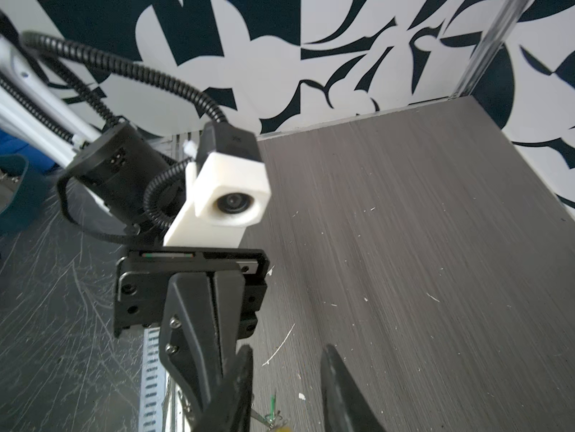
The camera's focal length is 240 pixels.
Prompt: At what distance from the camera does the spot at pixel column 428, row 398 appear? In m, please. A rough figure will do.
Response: Estimated at 0.36 m.

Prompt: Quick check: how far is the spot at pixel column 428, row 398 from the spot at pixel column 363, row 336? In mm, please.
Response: Looks like 117 mm.

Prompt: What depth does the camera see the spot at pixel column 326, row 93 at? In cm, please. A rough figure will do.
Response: Approximately 63 cm.

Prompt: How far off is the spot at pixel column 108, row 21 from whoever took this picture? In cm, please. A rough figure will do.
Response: Maybe 42 cm.

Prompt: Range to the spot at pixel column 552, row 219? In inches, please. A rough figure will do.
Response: That's 19 in.

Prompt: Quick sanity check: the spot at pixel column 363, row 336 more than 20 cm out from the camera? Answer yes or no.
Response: yes

